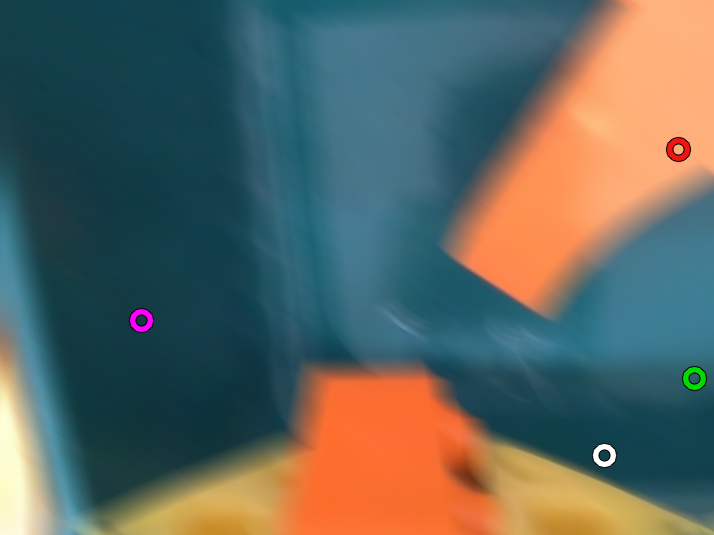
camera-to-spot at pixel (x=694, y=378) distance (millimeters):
125
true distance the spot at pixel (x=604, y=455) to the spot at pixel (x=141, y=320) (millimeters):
110
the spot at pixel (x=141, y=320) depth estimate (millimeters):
106
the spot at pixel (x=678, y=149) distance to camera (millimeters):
86
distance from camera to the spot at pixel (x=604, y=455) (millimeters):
135
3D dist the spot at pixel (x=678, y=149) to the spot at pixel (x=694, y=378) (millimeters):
65
